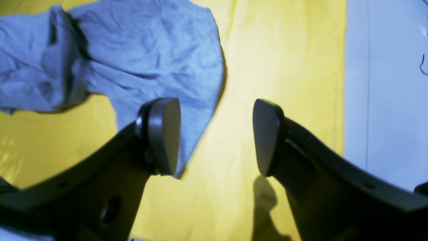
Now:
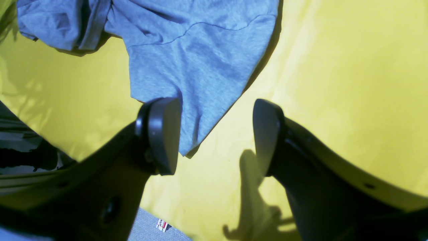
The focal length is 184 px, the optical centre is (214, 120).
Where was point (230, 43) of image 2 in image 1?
[194, 84]
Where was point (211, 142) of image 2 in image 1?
[193, 161]
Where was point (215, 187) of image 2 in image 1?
[203, 199]
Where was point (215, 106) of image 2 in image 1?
[193, 131]
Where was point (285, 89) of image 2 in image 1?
[240, 109]
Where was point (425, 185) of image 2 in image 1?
hidden
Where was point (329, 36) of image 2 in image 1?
[260, 68]
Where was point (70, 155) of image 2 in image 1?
hidden
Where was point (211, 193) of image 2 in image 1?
[200, 205]
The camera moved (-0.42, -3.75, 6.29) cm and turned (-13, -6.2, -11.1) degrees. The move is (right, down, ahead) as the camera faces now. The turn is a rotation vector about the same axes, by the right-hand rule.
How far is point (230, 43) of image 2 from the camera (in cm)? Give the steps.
Same point in image 1: (194, 84)
Lens distortion: small
Without the rotation = (194, 84) rotated by (13, 6.2, 11.1) degrees = (225, 37)
Disparity in y = 37 - 43 = -6 px, too small to triangulate
Depth by eye ≈ 26.6 cm
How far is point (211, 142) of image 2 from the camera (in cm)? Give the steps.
Same point in image 1: (193, 161)
Lens distortion: small
Without the rotation = (193, 161) rotated by (13, 6.2, 11.1) degrees = (210, 116)
Disparity in y = 116 - 142 = -26 px
Pixels from centre = 116 - 120 = -4 px
Depth = (focal length * move down - pixels from centre * move ahead) / disparity = (184 * (-3.75) - (-4) * 6.29) / (-26) = (-690 - (-25.16)) / (-26) = -664.84 / (-26) = 25.6 cm
